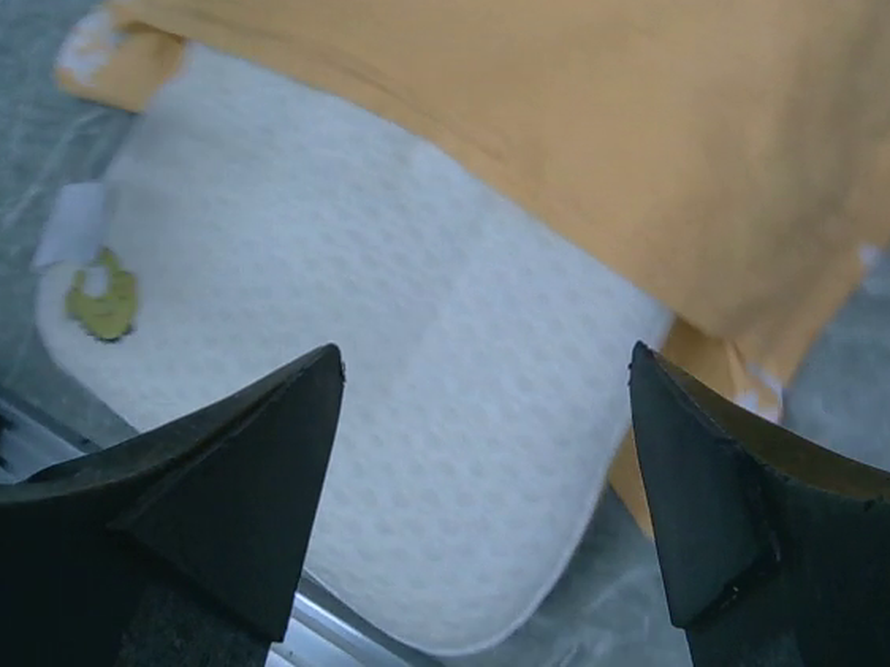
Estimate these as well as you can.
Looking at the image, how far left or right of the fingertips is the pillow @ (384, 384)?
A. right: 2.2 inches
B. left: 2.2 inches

B

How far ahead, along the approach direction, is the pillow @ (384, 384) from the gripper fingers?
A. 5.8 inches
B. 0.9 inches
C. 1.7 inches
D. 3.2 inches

D

